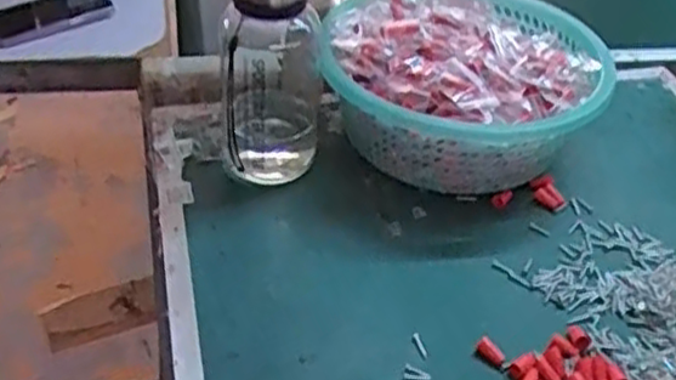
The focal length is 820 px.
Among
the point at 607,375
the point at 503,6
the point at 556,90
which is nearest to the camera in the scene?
the point at 607,375

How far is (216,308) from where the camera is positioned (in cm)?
65.9

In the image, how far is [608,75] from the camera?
2.572ft

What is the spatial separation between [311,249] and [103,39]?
1.540ft

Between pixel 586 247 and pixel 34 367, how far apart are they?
45.84 inches

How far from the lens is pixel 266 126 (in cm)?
77.4

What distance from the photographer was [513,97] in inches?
29.10

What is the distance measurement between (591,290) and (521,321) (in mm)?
76

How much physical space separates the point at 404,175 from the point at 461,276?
12.0 centimetres

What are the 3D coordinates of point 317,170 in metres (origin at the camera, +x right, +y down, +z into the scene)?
(-0.020, -0.019, 0.787)

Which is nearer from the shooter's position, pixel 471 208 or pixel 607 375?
pixel 607 375

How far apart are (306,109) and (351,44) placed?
0.08 m

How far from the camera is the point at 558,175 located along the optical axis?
0.90 meters

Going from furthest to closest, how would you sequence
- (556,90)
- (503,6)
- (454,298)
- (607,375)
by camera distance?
(503,6), (556,90), (454,298), (607,375)

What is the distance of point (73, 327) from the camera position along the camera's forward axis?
1365mm

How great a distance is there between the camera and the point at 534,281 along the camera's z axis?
69.0 cm

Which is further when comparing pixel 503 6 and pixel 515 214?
pixel 503 6

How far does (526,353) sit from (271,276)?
212mm

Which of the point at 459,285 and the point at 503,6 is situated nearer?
the point at 459,285

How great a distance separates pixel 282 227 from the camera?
0.72 metres

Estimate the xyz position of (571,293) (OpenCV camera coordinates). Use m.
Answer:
(0.192, 0.085, 0.681)

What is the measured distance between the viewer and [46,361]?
1.54 m

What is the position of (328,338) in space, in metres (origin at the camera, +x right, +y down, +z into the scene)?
(-0.007, 0.113, 0.627)
